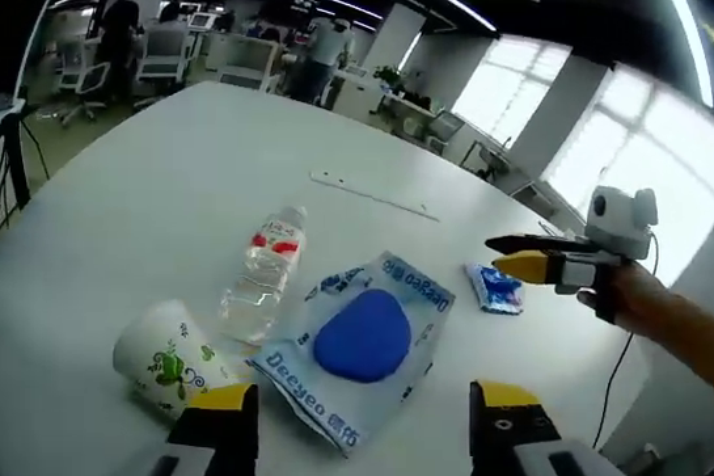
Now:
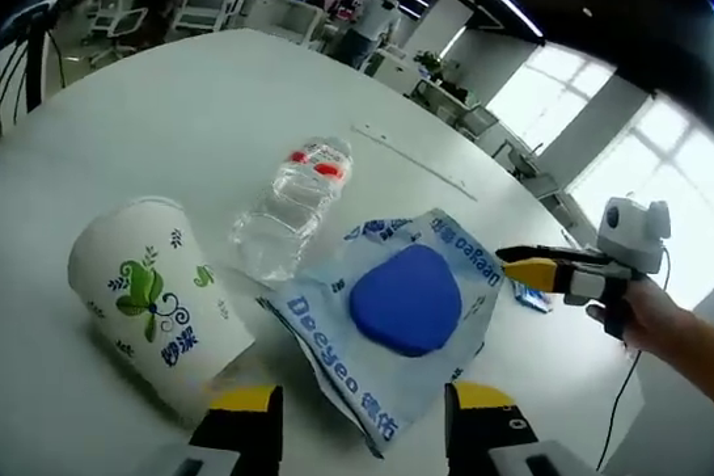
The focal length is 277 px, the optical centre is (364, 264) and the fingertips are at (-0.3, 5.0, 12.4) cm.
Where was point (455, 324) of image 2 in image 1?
[406, 351]
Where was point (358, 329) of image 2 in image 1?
[322, 369]
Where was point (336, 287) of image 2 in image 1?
[301, 340]
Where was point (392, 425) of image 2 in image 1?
[354, 435]
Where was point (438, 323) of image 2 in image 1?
[390, 352]
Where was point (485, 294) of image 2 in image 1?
[433, 321]
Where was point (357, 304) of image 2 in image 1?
[320, 350]
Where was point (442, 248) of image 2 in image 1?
[392, 287]
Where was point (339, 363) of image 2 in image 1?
[309, 395]
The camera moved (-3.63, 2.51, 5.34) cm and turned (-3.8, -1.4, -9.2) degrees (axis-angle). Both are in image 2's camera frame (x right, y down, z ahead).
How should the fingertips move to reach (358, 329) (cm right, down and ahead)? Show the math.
Same point in image 1: (322, 369)
Lens distortion: too large to triangulate
Depth by eye: about 16.1 cm
Right of the camera = (x - centre x) * depth / focal length = (358 - 364) * 16.1 / 277 = -0.3 cm
Down from the camera = (y - centre y) * depth / focal length = (329 - 264) * 16.1 / 277 = 3.8 cm
From the fingertips = (right, down, depth) - fingertips = (-0.3, 3.8, 16.1) - (-0.3, 5.0, 12.4) = (0.0, -1.2, 3.7) cm
Between the fingers? no
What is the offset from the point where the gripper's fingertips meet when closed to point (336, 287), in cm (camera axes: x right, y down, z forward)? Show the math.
Same point in image 1: (301, 340)
Lens distortion: too large to triangulate
Depth by eye: about 16.4 cm
Right of the camera = (x - centre x) * depth / focal length = (336 - 364) * 16.4 / 277 = -1.7 cm
Down from the camera = (y - centre y) * depth / focal length = (287 - 264) * 16.4 / 277 = 1.4 cm
From the fingertips = (right, down, depth) - fingertips = (-1.7, 1.4, 16.4) - (-0.3, 5.0, 12.4) = (-1.4, -3.6, 4.0) cm
Between the fingers? no
